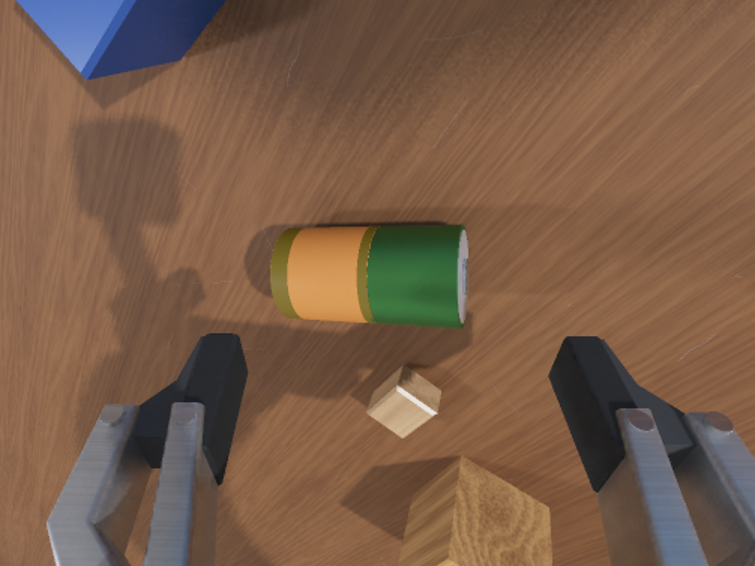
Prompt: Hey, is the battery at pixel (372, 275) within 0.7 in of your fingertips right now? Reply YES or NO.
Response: NO

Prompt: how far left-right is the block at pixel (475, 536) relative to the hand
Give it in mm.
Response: 39 mm to the right

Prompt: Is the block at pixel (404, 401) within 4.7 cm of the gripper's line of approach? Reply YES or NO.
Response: NO

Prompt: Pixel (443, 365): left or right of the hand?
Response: Right

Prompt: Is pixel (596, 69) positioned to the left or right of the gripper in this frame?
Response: Right

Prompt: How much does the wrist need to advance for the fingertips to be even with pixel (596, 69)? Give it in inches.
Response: 2.0 in

